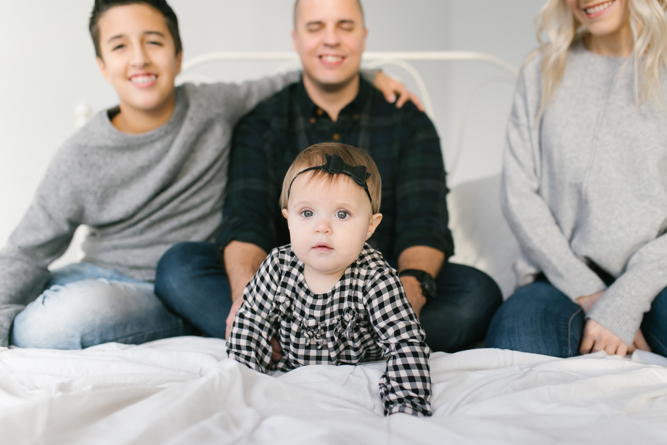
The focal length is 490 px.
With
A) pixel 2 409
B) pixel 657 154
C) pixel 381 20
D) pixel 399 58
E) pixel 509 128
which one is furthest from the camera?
pixel 381 20

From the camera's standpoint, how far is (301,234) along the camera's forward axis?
84 cm

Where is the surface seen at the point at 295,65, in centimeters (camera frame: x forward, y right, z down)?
(229, -18, -73)

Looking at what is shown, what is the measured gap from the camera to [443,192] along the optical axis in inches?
57.1

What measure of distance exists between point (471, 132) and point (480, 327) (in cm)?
238

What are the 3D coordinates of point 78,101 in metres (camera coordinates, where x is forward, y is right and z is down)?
(2.18, -1.13, -0.53)

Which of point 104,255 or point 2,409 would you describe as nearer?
point 2,409

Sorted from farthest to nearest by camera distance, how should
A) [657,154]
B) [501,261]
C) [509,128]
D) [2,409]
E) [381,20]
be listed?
[381,20] > [501,261] > [509,128] > [657,154] > [2,409]

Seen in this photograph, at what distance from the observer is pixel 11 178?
2.04 metres

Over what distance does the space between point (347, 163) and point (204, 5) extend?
1.96m

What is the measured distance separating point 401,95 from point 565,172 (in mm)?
557

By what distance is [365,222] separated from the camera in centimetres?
86

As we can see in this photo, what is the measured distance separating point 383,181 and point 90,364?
907 mm

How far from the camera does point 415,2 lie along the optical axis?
129 inches

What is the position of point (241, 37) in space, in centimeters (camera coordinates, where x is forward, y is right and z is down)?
(257, -48, -97)

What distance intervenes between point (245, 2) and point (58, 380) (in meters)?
2.20

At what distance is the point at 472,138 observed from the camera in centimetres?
341

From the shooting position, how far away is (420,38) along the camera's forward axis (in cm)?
332

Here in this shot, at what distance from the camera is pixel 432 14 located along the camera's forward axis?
3324mm

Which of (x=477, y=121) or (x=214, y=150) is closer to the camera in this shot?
(x=214, y=150)

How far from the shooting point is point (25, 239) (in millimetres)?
1325

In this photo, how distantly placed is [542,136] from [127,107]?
119cm
